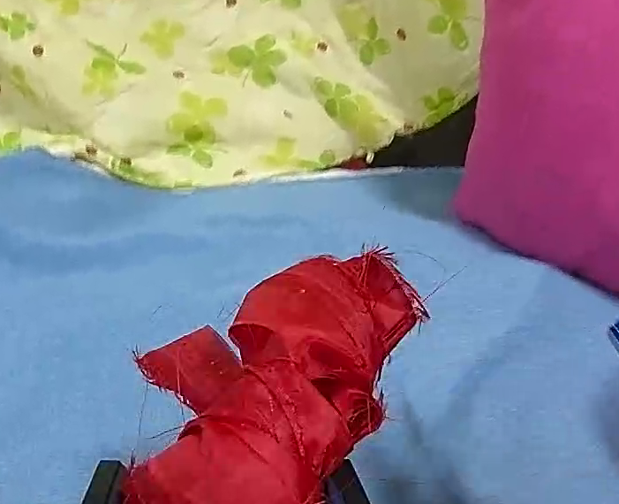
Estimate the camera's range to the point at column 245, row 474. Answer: Looks like 3.7 in.
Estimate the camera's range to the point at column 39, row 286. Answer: Looks like 18.8 in.
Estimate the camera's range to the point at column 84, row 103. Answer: Looks like 30.6 in.
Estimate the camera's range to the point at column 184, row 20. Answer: Looks like 34.9 in.
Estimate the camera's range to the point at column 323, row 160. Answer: Looks like 34.8 in.
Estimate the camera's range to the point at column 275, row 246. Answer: Looks like 21.3 in.
